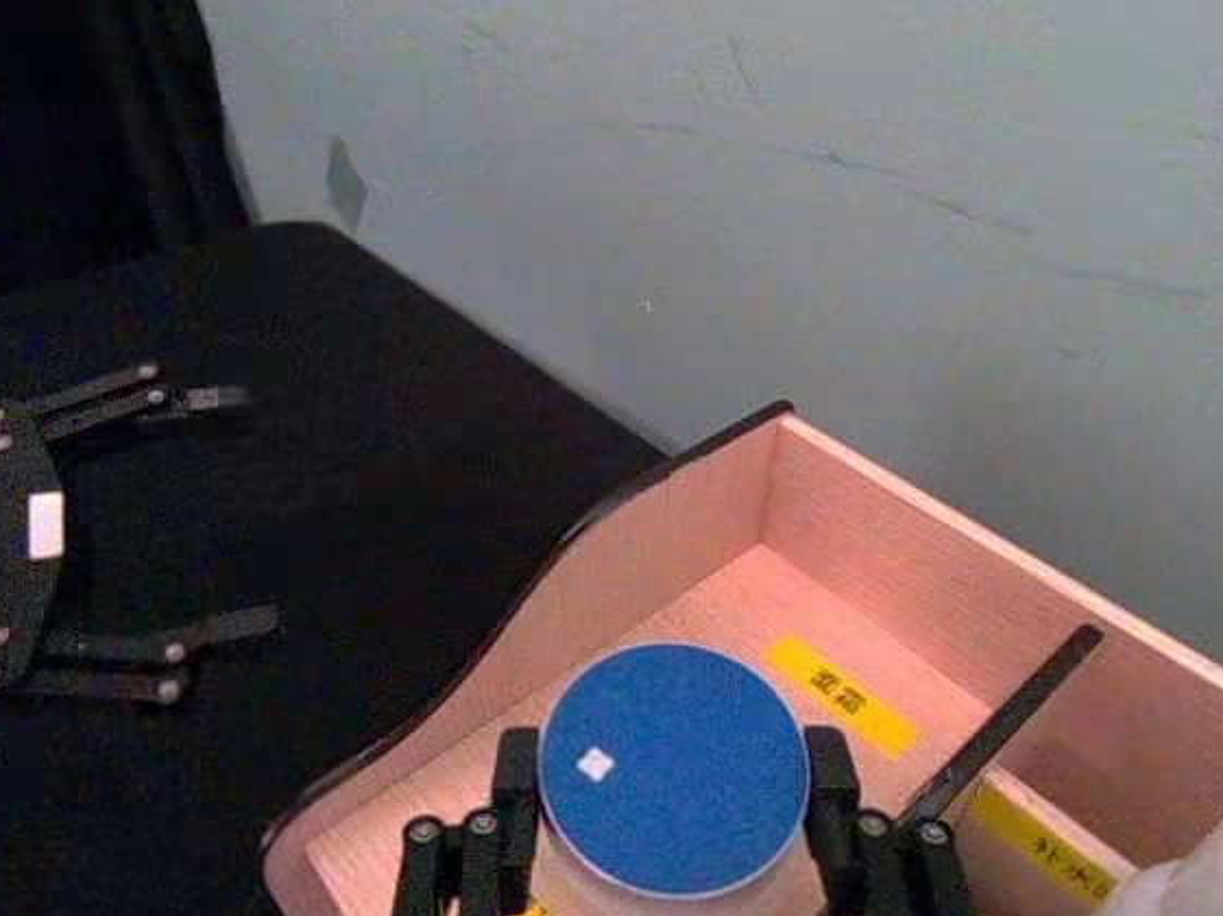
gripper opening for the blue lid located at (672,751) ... 1.9 in
